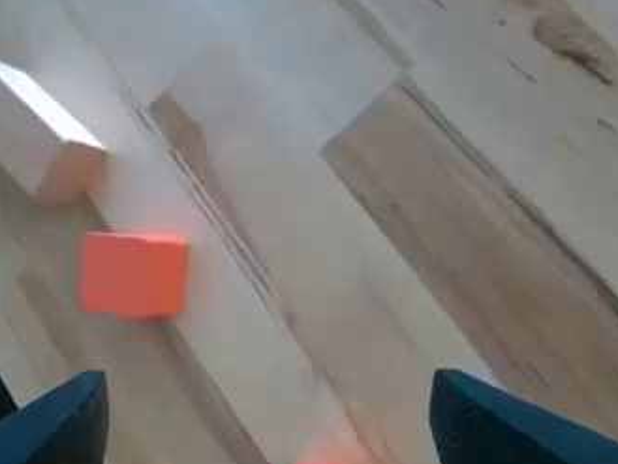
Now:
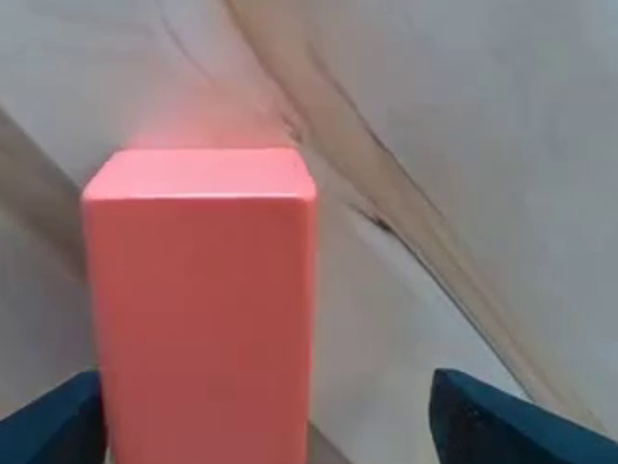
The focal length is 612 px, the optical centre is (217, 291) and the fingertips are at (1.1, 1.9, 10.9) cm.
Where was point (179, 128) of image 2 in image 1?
[322, 460]
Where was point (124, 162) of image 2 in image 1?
out of view
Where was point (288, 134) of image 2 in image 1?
out of view
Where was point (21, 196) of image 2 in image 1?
out of view
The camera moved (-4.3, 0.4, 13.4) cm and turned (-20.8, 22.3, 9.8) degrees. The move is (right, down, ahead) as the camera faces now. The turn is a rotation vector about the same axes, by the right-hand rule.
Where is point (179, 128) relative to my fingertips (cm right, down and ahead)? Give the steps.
In image 1: (322, 460)
Lens distortion: small
Without the rotation = (322, 460) rotated by (20.8, -22.3, -9.8) degrees = (87, 233)
Disparity in y = 233 − 128 = 105 px
Pixels from centre = 233 − 291 = -58 px
Depth = (focal length × move down − pixels from centre × move ahead) / disparity = (612 × 0.4 − (-58) × 13.4) / 105 = (244.8 − (-777.2)) / 105 = 1022 / 105 = 9.7 cm
Right of the camera = (x − centre x) × depth / focal length = (179 − 217) × 9.7 / 612 = -0.6 cm
Down from the camera = (y − centre y) × depth / focal length = (128 − 291) × 9.7 / 612 = -2.6 cm
Offset = (right, down, depth) − fingertips = (-0.6, -2.6, 9.7) − (1.1, 1.9, 10.9) = (-1.7, -4.5, -1.2) cm
If I closed now, would that point be between the fingertips? no
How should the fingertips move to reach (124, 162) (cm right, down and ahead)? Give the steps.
In image 1: out of view, so can't triangulate
Depth by eye ≈ 9.3 cm
Right of the camera = (x − centre x) × depth / focal length = (124 − 217) × 9.3 / 612 = -1.4 cm
Down from the camera = (y − centre y) × depth / focal length = (162 − 291) × 9.3 / 612 = -2.0 cm
Offset = (right, down, depth) − fingertips = (-1.4, -2.0, 9.3) − (1.1, 1.9, 10.9) = (-2.5, -3.9, -1.6) cm
If I closed now, would that point be between the fingertips? no
